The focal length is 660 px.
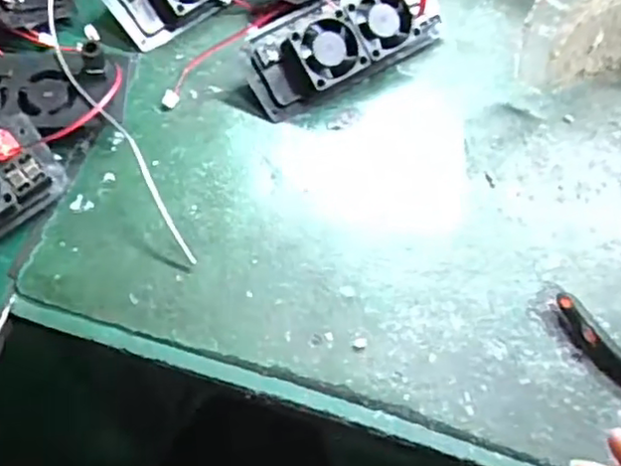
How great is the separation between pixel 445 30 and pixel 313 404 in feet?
0.895

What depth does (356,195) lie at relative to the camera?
40.0 cm

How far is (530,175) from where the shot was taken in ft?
1.354

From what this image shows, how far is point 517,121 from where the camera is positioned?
43.2 centimetres

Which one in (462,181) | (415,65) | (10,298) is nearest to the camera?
(10,298)

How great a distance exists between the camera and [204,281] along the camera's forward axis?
14.26 inches

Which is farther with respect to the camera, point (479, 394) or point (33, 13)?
point (33, 13)

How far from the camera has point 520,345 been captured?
0.363 meters

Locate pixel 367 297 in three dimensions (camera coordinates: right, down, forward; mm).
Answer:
(30, 35, 367)

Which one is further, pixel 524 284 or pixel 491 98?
pixel 491 98

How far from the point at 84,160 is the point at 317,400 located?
196mm

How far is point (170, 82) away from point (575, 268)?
26.5cm

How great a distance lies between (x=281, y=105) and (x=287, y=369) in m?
0.166

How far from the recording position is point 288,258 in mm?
375

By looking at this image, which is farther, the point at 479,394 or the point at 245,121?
the point at 245,121

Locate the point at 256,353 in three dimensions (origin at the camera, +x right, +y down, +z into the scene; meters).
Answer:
(-0.029, 0.062, 0.347)

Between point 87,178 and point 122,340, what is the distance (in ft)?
0.340

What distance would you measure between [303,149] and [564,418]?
202 millimetres

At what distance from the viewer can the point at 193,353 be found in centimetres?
34.7

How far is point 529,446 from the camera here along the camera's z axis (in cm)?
34.2

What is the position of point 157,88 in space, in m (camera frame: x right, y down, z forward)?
(-0.099, -0.093, 0.415)

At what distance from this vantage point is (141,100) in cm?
41.1

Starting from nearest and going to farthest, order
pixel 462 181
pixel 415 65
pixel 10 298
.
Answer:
pixel 10 298
pixel 462 181
pixel 415 65
